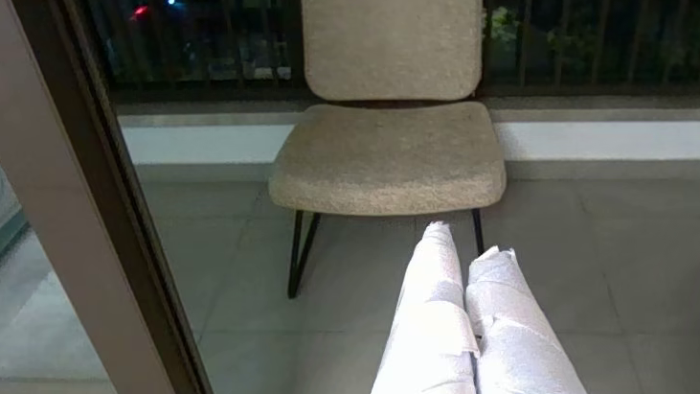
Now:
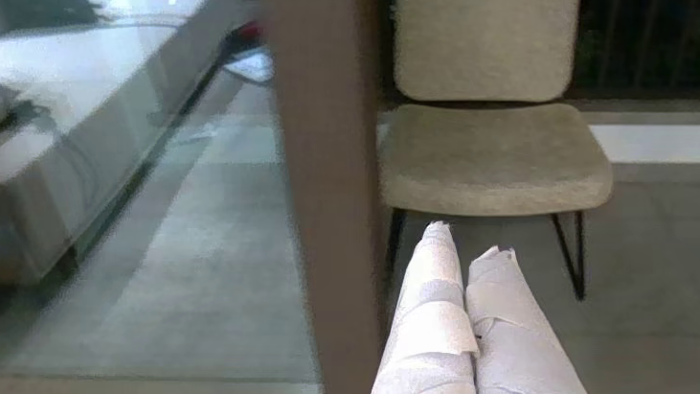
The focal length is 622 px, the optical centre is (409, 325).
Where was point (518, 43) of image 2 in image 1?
[425, 42]
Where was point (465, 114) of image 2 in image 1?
[375, 113]
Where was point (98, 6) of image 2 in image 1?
out of view
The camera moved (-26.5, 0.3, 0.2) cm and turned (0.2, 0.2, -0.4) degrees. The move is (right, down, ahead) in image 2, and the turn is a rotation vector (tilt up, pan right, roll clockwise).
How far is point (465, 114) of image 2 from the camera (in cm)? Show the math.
In image 1: (375, 113)
Lens distortion: small
Corrected for the turn = (375, 113) rotated by (-0.2, -0.2, 0.4) degrees = (374, 115)
Shift in x = 374 - 465 = -91 px
Pixels from centre = 374 - 409 = -35 px
Depth = (focal length × move right - pixels from centre × move ahead) / shift = (622 × (-26.5) - (-35) × 0.2) / (-91) = (-16483 - (-7)) / (-91) = -16476 / (-91) = 181.1 cm
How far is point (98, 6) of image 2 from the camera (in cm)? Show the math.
In image 1: out of view, so can't triangulate
Estimated depth ≈ 48.3 cm
